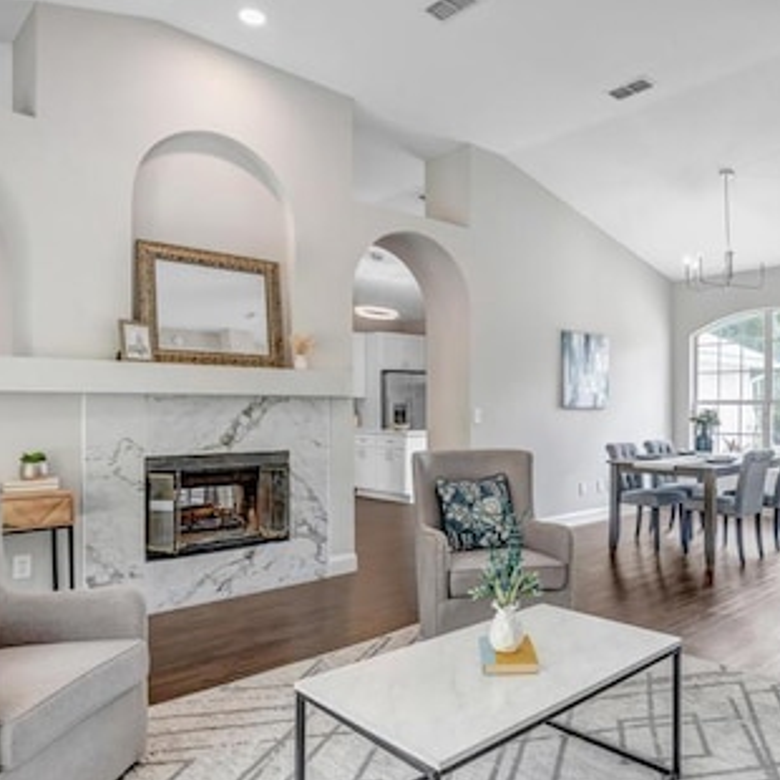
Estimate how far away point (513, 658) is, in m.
2.11
